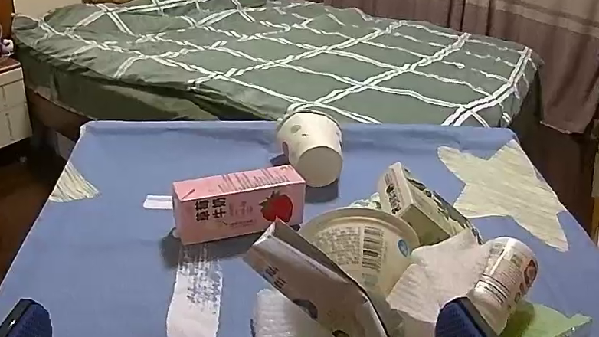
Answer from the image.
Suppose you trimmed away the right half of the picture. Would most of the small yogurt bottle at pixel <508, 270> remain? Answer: No.
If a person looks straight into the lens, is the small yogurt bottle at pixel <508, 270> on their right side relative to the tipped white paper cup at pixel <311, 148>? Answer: No.
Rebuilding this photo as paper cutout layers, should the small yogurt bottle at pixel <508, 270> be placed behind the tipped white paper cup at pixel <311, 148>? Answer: No.
